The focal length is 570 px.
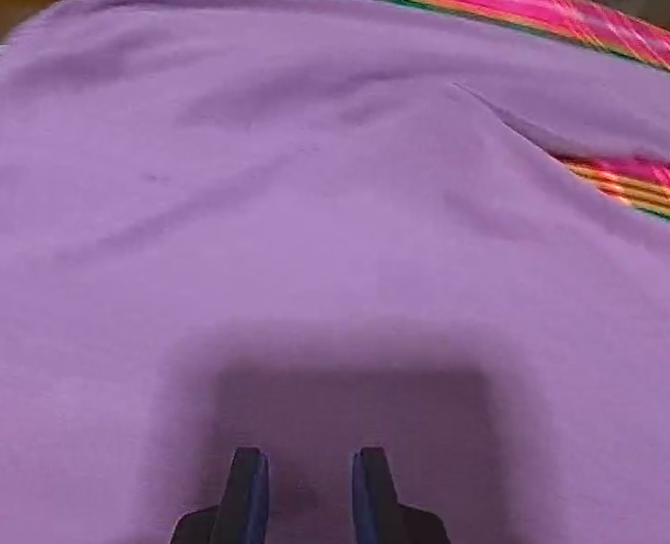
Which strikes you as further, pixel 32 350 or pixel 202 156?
pixel 202 156

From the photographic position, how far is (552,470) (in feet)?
0.453

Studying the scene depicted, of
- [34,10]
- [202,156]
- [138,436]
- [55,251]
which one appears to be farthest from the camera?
[34,10]

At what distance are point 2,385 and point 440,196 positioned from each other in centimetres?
16.2

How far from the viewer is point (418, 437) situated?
14.2 centimetres

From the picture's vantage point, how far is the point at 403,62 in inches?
11.82

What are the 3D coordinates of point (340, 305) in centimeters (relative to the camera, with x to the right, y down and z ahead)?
(0.2, 1.0, 17.2)

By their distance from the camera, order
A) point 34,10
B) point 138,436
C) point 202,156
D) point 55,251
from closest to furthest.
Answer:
point 138,436 < point 55,251 < point 202,156 < point 34,10

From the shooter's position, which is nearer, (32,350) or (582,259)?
(32,350)

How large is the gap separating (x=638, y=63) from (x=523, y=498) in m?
0.401

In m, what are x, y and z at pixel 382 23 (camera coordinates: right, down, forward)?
(0.033, -0.170, 0.358)

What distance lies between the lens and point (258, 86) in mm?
250

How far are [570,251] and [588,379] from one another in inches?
2.25

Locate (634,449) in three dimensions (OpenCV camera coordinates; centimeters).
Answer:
(8.9, 5.1, 14.4)

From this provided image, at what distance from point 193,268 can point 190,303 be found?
15 millimetres

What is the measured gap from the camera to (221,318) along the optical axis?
163mm

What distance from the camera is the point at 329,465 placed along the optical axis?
0.134m

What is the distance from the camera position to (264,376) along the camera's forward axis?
151 mm

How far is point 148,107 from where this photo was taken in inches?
9.35

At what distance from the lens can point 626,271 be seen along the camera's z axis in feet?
0.644

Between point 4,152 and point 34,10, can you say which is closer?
point 4,152

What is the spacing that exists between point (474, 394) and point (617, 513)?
0.054m
